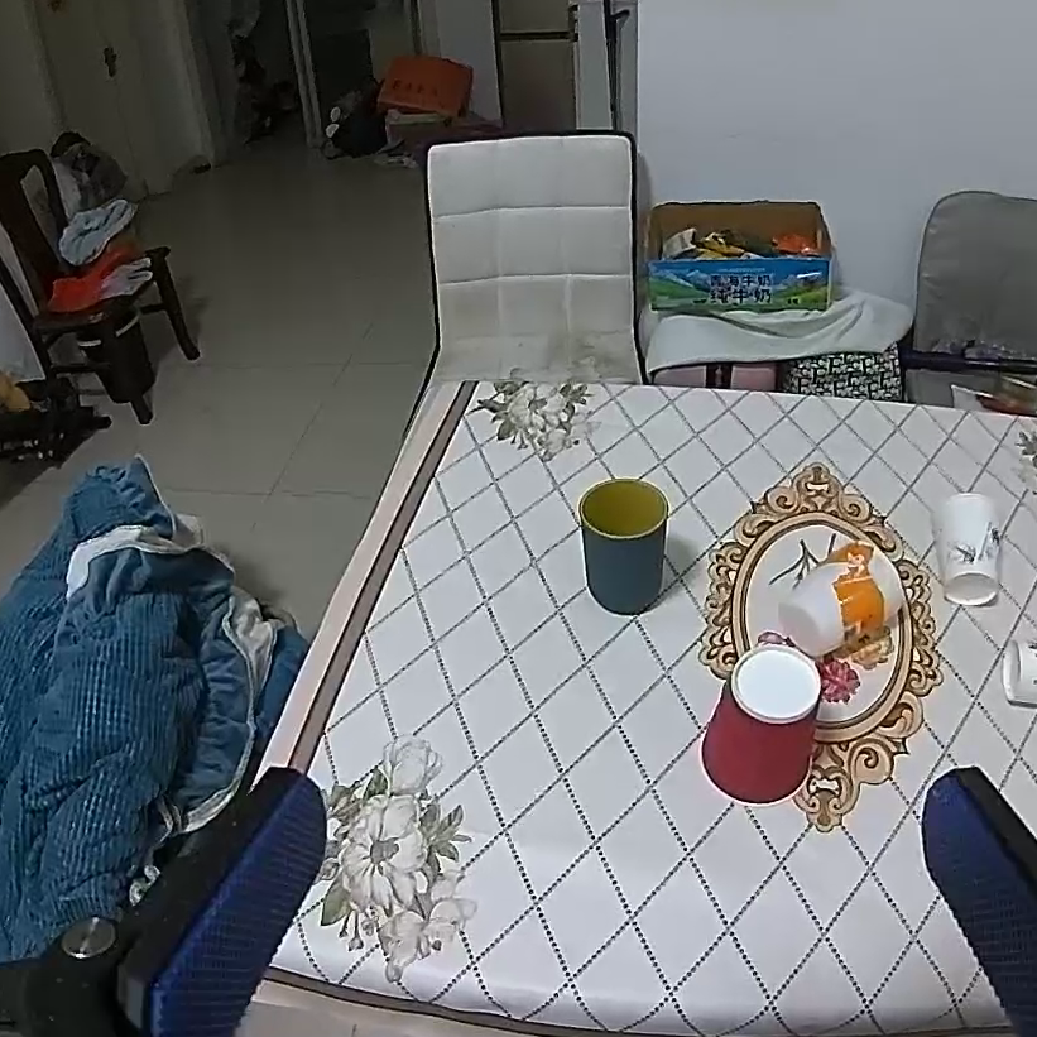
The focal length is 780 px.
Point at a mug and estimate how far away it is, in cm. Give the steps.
Location: (850, 598)
Edge pixels: (814, 570), (868, 635)
Span in the image = √((868 - 814)² + (635 - 570)²) = 85 px
Actual span ≈ 7.2 cm
Depth = focal length × actual span / span in the image = 780 × 7.2 / 85 = 66.1 cm
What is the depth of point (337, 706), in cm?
62.3
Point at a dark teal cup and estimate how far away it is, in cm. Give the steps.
Location: (625, 518)
Edge pixels: (623, 479), (623, 614)
Span in the image = 614 - 479 = 135 px
Actual span ≈ 11.8 cm
Depth = focal length × actual span / span in the image = 780 × 11.8 / 135 = 68.2 cm
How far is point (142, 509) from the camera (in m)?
1.099
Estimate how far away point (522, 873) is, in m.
0.526
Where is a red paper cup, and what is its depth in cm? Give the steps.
Location: (758, 734)
Edge pixels: (714, 713), (813, 733)
Span in the image = √((813 - 714)² + (733 - 713)²) = 101 px
Actual span ≈ 7.0 cm
Depth = focal length × actual span / span in the image = 780 × 7.0 / 101 = 54.1 cm
